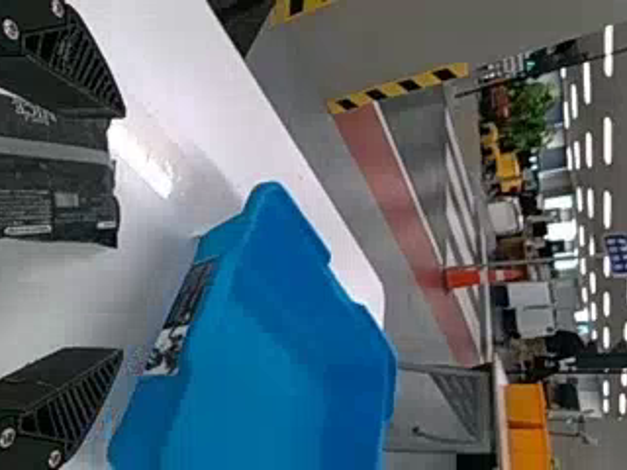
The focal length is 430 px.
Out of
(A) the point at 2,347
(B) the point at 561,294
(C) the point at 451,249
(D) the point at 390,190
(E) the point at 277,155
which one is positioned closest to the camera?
(A) the point at 2,347

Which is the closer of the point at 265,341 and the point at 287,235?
the point at 287,235

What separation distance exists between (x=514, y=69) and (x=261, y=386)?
899.1 centimetres

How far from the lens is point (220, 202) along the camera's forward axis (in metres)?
0.40

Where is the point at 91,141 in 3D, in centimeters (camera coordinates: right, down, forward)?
(-12.9, -5.4, 23.4)

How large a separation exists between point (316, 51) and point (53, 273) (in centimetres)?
231.4

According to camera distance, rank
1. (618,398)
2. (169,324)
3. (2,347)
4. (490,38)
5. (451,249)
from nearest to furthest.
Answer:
(2,347) < (169,324) < (490,38) < (451,249) < (618,398)

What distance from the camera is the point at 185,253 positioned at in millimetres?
349

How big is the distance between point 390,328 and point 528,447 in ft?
4.45

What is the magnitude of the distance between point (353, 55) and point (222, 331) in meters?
2.22

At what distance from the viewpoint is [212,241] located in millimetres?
332

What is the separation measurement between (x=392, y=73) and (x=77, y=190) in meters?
2.36

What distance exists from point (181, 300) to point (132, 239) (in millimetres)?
59

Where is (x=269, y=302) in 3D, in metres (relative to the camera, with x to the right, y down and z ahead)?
(-0.046, 0.068, 0.427)

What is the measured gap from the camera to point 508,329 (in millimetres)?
7214

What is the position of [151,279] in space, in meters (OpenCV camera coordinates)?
(-0.125, 0.034, 0.316)

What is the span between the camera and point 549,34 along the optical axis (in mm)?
2075

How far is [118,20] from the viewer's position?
32.5 centimetres

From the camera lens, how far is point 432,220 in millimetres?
4843

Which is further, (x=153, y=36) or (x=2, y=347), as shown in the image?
(x=153, y=36)

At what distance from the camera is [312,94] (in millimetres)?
2443

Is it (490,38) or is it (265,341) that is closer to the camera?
(265,341)

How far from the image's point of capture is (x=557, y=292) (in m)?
7.57
